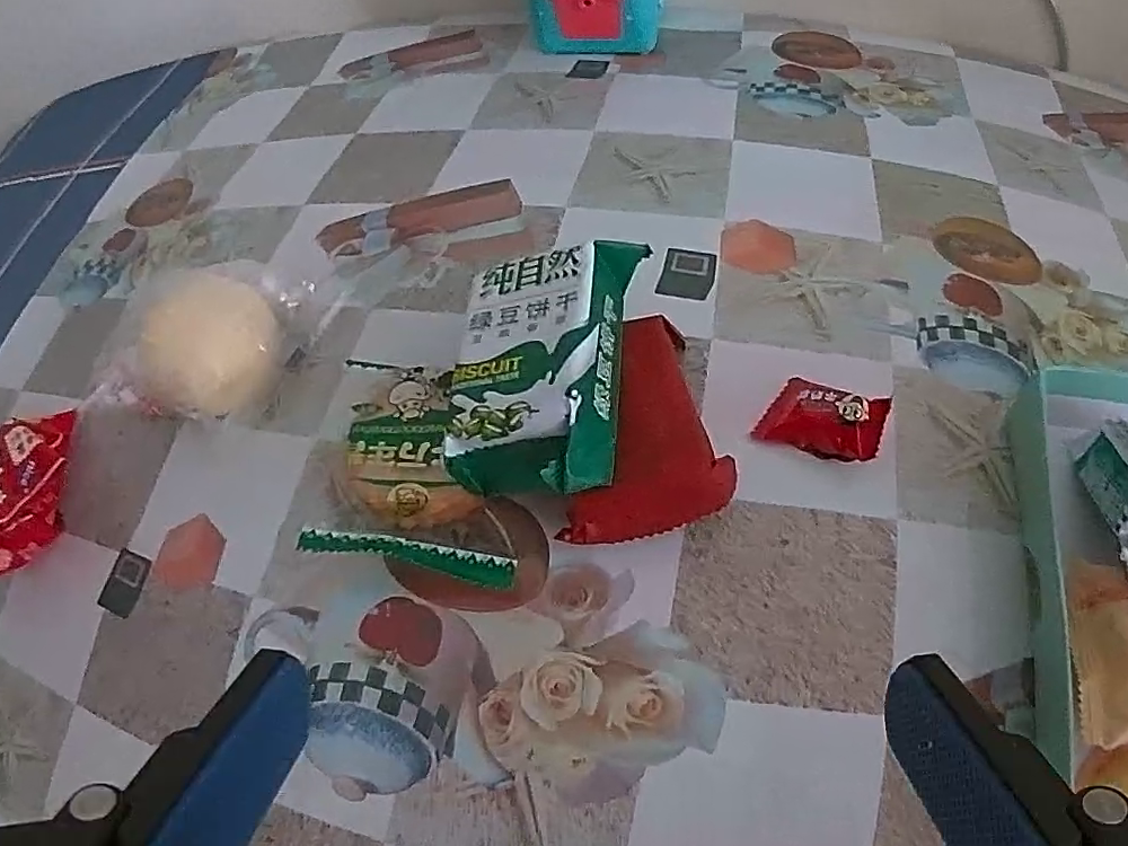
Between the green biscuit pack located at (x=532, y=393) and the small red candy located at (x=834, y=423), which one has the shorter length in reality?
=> the small red candy
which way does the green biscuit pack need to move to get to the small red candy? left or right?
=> right
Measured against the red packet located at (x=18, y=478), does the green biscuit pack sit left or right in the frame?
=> right
